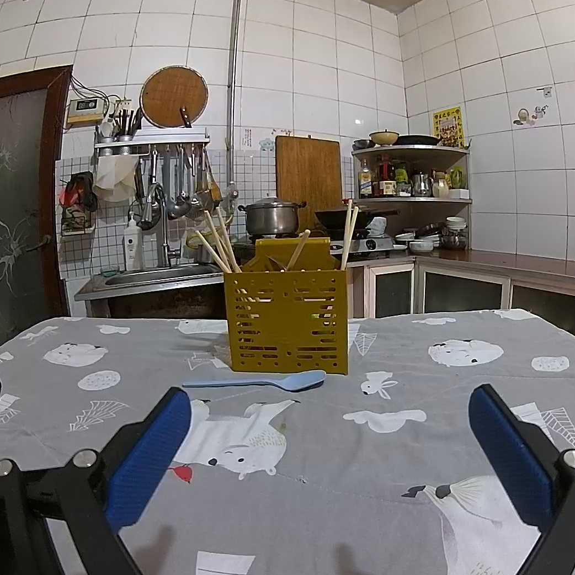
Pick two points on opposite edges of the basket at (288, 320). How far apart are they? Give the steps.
Real size: about 14.8 cm
Edge pixels: (228, 325), (347, 321)
Apparent size = sqrt((347 - 228)^2 + (325 - 321)^2) = 119 px
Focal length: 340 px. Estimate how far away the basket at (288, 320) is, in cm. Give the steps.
Distance = focal length * real size / apparent size = 340 * 14.8 / 119 = 42.3 cm
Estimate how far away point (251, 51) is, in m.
1.604
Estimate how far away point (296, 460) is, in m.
0.247
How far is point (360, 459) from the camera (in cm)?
24.7
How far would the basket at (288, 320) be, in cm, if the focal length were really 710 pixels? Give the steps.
Distance = focal length * real size / apparent size = 710 * 14.8 / 119 = 88.3 cm
